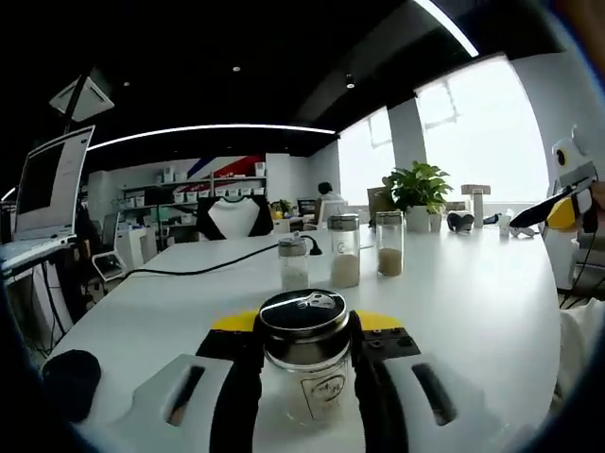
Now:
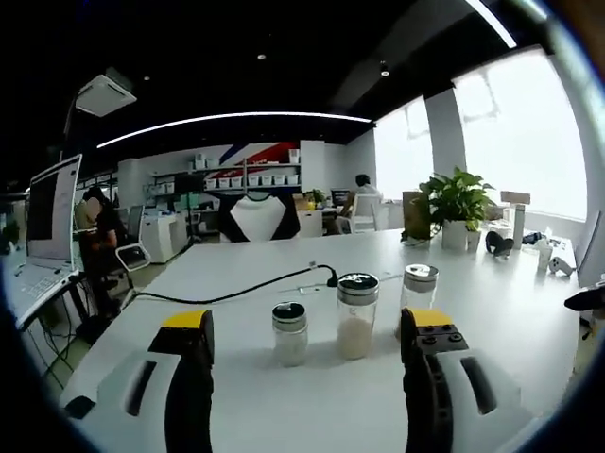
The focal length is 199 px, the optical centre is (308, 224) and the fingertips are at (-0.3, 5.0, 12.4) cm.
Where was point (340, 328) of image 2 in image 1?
[333, 265]
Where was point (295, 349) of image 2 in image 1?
[301, 278]
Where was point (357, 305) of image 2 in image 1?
[346, 230]
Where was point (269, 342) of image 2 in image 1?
[272, 287]
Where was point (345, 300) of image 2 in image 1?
[335, 227]
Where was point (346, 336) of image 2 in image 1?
[338, 270]
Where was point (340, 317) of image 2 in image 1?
[332, 257]
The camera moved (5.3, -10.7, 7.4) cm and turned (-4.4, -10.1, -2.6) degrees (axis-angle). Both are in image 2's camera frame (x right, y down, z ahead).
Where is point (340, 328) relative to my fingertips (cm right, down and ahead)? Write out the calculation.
Same point in image 1: (333, 265)
Lens distortion: too large to triangulate
Estimated depth ≈ 23.7 cm
Right of the camera ≈ 4.3 cm
Down from the camera ≈ 14.0 cm
From the fingertips = (right, down, depth) - fingertips = (4.3, 14.0, 23.7) - (-0.3, 5.0, 12.4) = (4.6, 9.0, 11.3) cm
Between the fingers? no
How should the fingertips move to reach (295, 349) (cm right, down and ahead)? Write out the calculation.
Same point in image 1: (301, 278)
Lens distortion: too large to triangulate
Estimated depth ≈ 22.0 cm
Right of the camera ≈ -1.7 cm
Down from the camera ≈ 16.2 cm
From the fingertips = (right, down, depth) - fingertips = (-1.7, 16.2, 22.0) - (-0.3, 5.0, 12.4) = (-1.4, 11.2, 9.6) cm
Between the fingers? no
